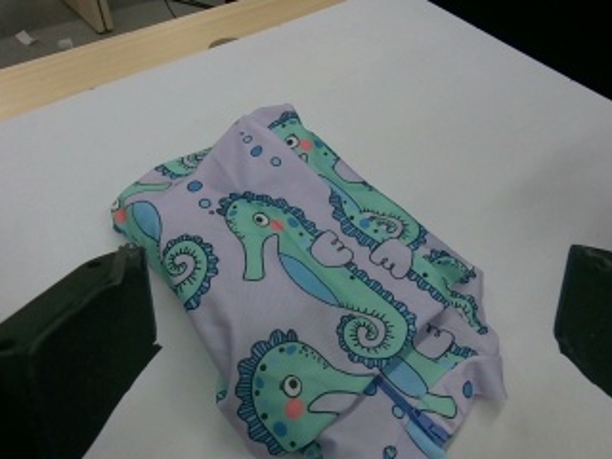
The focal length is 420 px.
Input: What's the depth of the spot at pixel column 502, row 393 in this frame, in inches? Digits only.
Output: 8.3
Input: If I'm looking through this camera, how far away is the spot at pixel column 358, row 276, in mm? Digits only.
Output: 226
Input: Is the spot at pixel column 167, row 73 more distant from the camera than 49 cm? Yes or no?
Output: no
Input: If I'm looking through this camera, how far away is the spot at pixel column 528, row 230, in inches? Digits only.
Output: 11.9
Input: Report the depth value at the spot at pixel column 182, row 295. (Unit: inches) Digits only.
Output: 7.9
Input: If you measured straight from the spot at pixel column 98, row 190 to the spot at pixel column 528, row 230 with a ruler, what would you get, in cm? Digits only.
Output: 30.8
